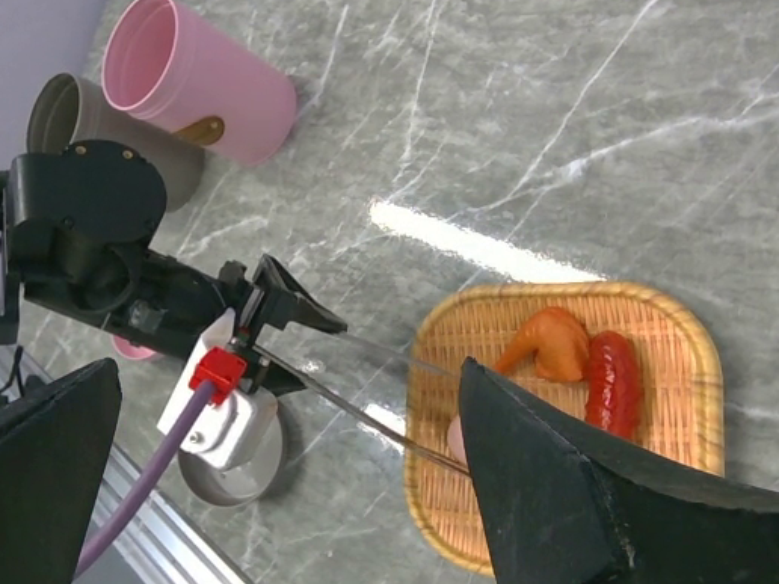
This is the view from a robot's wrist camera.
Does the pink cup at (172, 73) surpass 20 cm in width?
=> nope
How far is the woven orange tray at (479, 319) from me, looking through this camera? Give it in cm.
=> about 43.4 cm
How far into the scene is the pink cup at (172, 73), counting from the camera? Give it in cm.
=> about 48.6 cm
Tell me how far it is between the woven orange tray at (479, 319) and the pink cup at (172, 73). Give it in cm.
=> about 31.4 cm
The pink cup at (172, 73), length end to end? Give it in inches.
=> about 7.2 in
